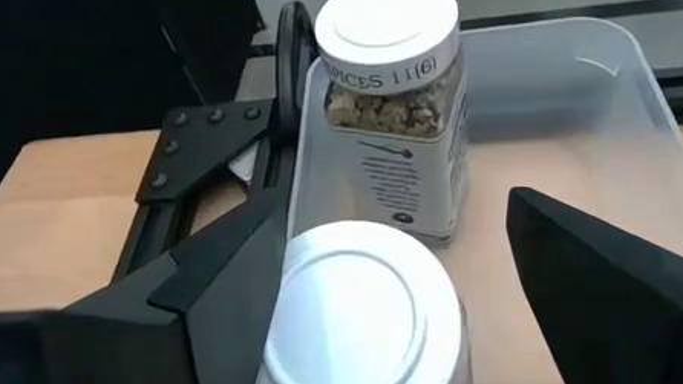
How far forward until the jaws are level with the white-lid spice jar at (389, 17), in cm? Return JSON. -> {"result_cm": 5.6}
